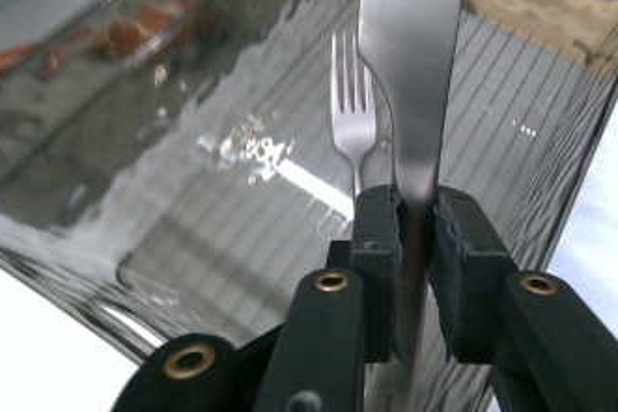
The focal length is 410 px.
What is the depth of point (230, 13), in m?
0.175
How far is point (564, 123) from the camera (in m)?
0.211
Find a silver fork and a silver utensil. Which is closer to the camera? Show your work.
Silver fork: pixel (355, 122), depth ≈ 21.6 cm
Silver utensil: pixel (409, 49), depth ≈ 8.4 cm
Depths: 8.4 < 21.6
Closer: silver utensil
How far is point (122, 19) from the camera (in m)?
0.163
